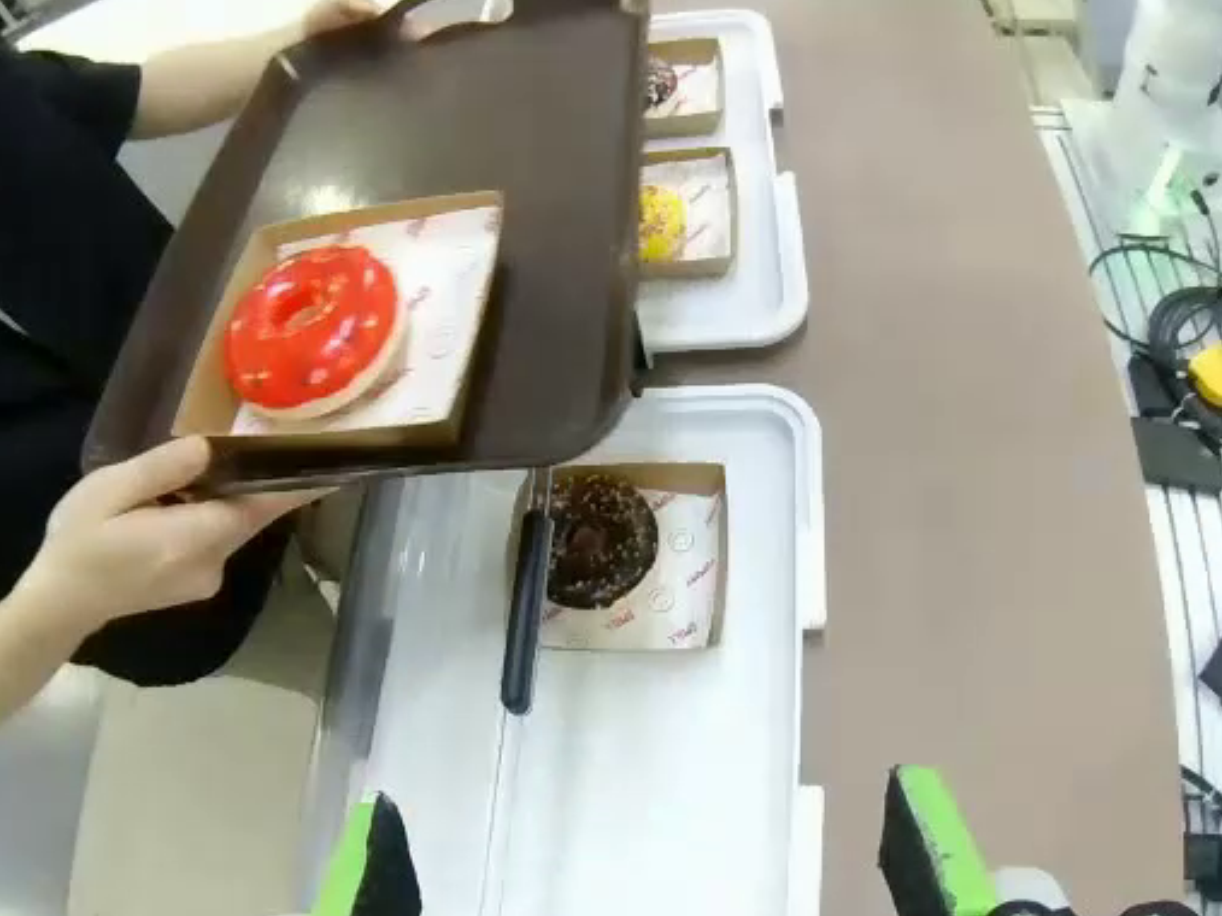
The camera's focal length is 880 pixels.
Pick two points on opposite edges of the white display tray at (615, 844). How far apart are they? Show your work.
True size ≈ 27.7 cm
Edges: (375, 727), (800, 735)
Apparent size = √((800 - 375)² + (735 - 727)²) = 425 px
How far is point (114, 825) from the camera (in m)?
1.547
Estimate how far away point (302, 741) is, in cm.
153.5
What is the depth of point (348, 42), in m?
0.569
